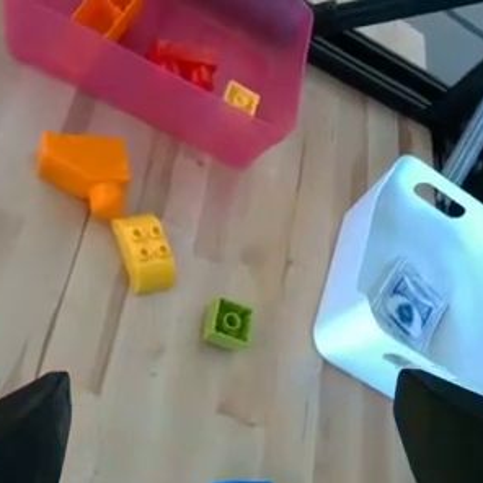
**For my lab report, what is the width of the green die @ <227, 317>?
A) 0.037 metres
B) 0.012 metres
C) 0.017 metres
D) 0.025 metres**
A) 0.037 metres

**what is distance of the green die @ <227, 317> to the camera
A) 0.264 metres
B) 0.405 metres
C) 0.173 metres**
B) 0.405 metres

